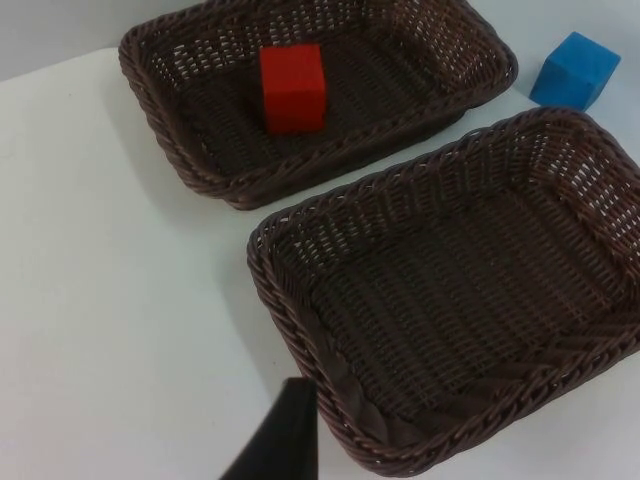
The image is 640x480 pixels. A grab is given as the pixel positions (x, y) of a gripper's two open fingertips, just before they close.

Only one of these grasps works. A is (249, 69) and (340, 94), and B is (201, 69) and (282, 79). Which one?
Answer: A

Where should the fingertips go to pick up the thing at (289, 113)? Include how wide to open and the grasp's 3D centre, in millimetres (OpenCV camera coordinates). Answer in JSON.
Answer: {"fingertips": [[249, 97], [333, 92]], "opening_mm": 71, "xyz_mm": [-27, -132, 518]}

